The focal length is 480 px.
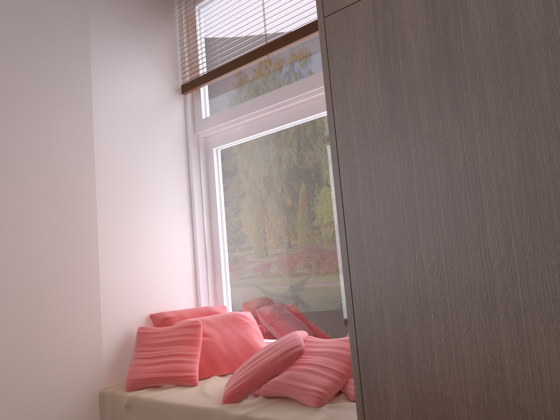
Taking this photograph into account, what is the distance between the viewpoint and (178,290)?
271cm

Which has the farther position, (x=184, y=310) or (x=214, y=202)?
(x=214, y=202)

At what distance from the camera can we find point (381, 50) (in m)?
1.40

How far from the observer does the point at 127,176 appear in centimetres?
256

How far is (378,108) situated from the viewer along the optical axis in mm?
1402

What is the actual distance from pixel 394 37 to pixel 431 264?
0.65 metres

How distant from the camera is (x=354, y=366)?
1.42m

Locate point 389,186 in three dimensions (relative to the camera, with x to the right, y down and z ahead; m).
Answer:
(0.31, -0.07, 1.37)

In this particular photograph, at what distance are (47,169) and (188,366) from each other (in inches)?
44.7

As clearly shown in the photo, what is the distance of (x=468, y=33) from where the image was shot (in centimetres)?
124

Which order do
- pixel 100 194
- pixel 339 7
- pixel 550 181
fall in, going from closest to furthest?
pixel 550 181
pixel 339 7
pixel 100 194

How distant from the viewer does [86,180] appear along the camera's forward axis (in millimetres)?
2396

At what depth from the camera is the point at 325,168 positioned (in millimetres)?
2397

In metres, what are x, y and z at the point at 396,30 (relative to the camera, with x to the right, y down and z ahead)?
(0.33, -0.51, 1.37)

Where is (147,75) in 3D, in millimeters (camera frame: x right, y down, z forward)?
(-754, -766, 2757)

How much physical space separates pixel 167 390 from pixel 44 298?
27.8 inches

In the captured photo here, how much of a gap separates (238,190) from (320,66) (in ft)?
2.76

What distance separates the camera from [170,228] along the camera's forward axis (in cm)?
273

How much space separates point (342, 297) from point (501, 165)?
49.8 inches

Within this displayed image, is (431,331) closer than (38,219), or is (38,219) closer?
(431,331)

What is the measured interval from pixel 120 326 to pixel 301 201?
1099mm

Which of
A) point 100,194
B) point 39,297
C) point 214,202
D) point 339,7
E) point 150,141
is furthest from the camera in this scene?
point 214,202

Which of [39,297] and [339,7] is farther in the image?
[39,297]
